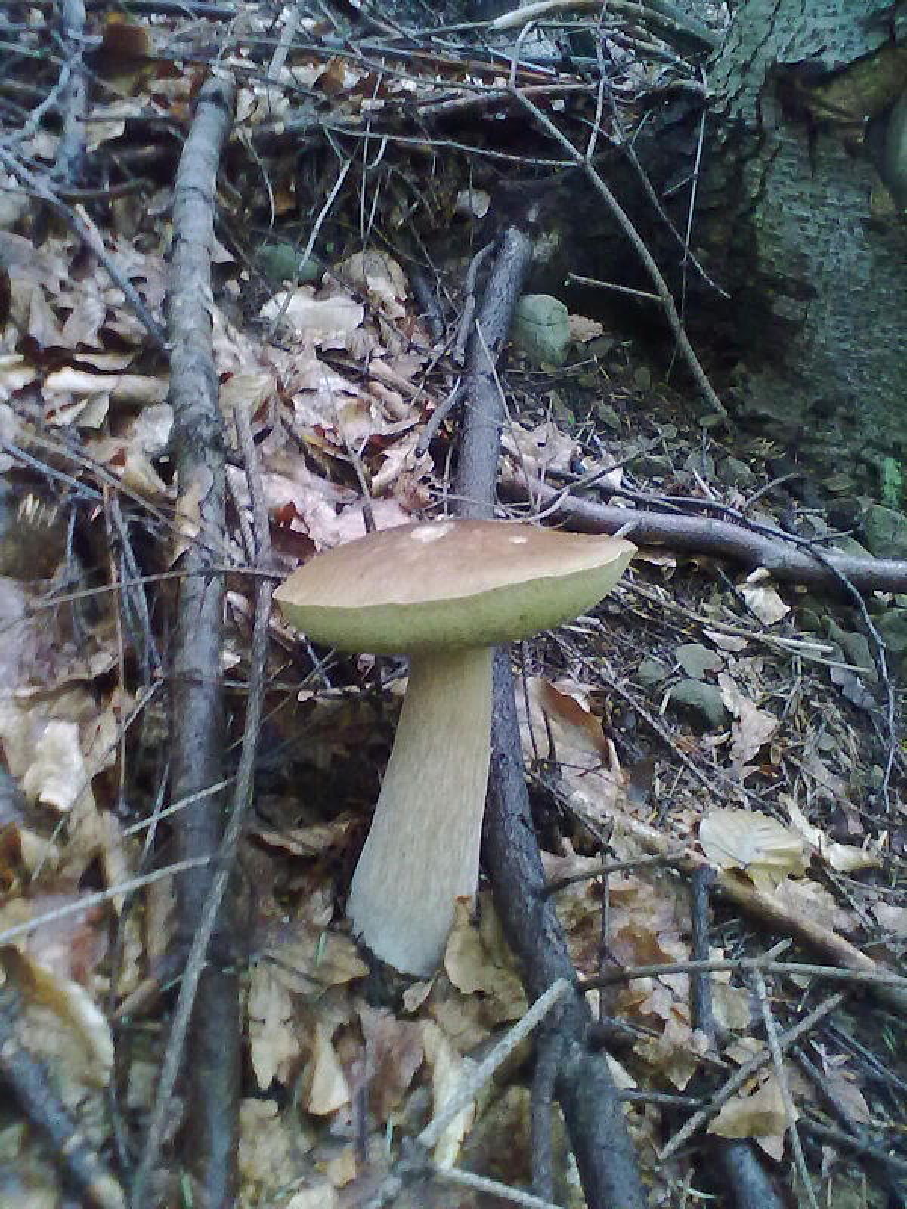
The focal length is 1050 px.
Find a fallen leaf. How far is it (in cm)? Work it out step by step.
Pixel: (752, 845)
Opposite edges: (700, 825), (804, 866)
Span in the image = sqrt((804 - 700)^2 + (866 - 825)^2) = 112 px
Real span ≈ 5.2 cm
Distance from the camera = focal length * real span / span in the image = 1050 * 5.2 / 112 = 48.8 cm
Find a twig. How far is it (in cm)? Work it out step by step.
Pixel: (638, 250)
Opposite edges: (517, 89), (726, 413)
Span in the image = sqrt((726 - 517)^2 + (413 - 89)^2) = 386 px
Real span ≈ 27.0 cm
Distance from the camera = focal length * real span / span in the image = 1050 * 27.0 / 386 = 73.4 cm
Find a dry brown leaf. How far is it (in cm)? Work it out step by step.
Pixel: (445, 1090)
Opposite edges: (431, 1020), (452, 1165)
Span in the image = sqrt((452 - 431)^2 + (1165 - 1020)^2) = 147 px
Real span ≈ 5.2 cm
Distance from the camera = focal length * real span / span in the image = 1050 * 5.2 / 147 = 37.1 cm
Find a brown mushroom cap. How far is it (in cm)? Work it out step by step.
Pixel: (451, 584)
Opposite edges: (278, 602), (629, 559)
Span in the image = sqrt((629 - 278)^2 + (602 - 559)^2) = 354 px
Real span ≈ 12.0 cm
Distance from the camera = focal length * real span / span in the image = 1050 * 12.0 / 354 = 35.6 cm
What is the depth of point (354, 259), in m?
0.731
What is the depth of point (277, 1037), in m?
0.366
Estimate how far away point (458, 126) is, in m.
0.770
